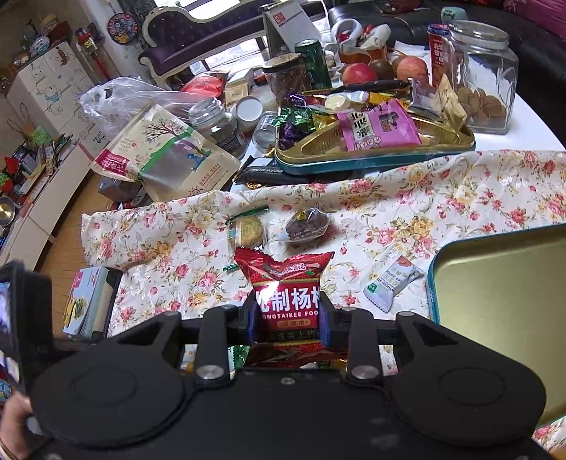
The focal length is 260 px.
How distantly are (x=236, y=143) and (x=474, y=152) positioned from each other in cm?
40.8

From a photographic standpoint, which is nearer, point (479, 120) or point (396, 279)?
point (396, 279)

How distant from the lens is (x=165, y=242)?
1.275 ft

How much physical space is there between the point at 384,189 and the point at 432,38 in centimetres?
36.5

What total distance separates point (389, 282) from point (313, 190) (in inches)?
5.79

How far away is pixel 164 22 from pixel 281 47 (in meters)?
2.366

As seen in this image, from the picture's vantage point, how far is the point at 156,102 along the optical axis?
16.97 inches

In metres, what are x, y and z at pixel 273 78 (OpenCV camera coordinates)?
(-0.033, -0.310, 0.466)

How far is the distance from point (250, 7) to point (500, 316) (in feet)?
9.182

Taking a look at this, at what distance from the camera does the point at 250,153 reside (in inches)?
18.54

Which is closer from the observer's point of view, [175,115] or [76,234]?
[175,115]

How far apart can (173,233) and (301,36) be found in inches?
21.73

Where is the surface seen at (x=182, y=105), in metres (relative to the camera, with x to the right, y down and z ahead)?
(-0.223, -0.266, 0.474)

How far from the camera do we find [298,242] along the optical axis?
341mm

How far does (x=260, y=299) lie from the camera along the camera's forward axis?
0.413ft

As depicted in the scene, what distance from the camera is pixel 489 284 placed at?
225 millimetres

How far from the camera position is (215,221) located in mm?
386

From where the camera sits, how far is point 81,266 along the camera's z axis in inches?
41.82

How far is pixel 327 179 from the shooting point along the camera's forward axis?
368 mm

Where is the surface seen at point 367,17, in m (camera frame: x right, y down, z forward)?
(0.313, -0.871, 0.774)

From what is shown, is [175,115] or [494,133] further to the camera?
[175,115]

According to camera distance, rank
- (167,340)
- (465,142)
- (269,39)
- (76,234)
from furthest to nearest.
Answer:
1. (76,234)
2. (269,39)
3. (465,142)
4. (167,340)

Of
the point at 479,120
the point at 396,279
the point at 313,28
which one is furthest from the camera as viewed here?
the point at 313,28
